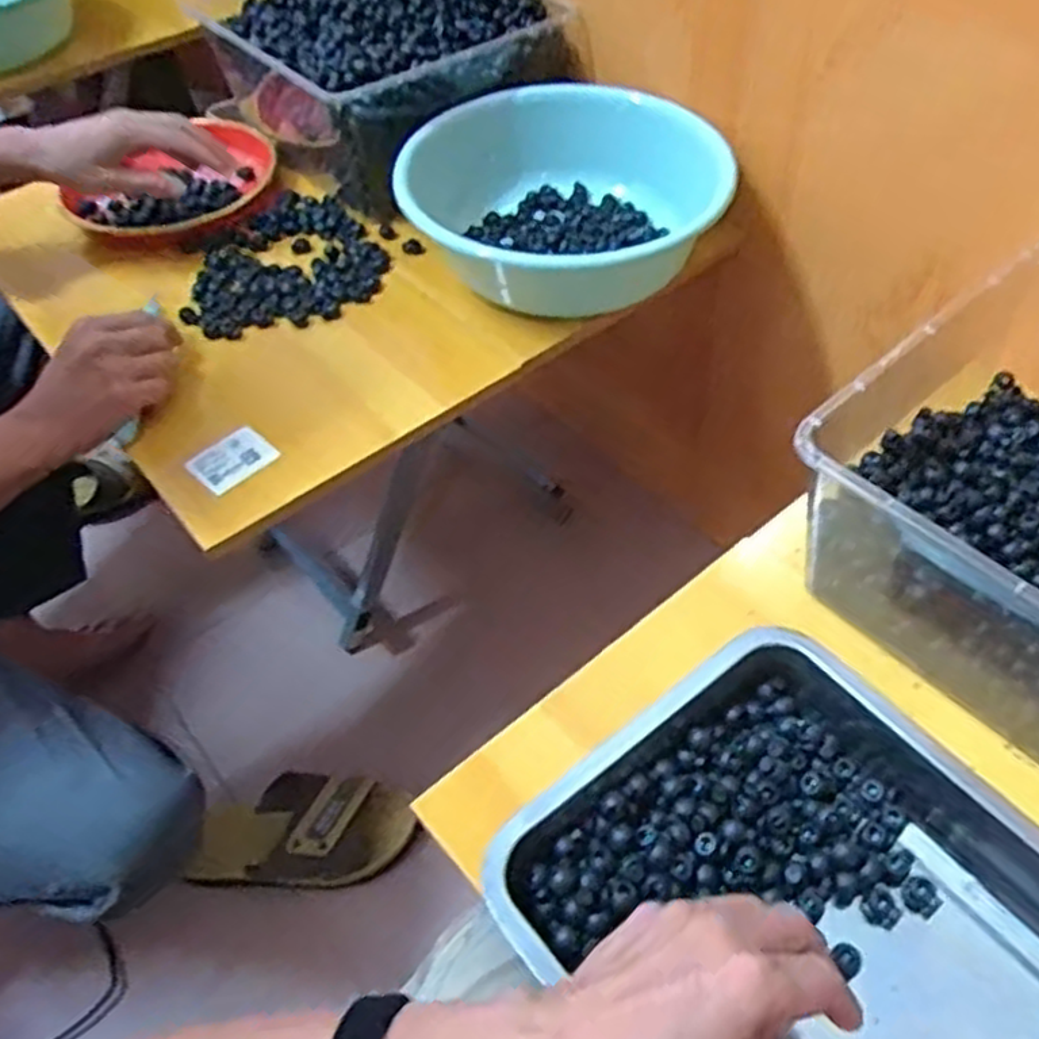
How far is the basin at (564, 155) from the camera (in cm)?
86.3
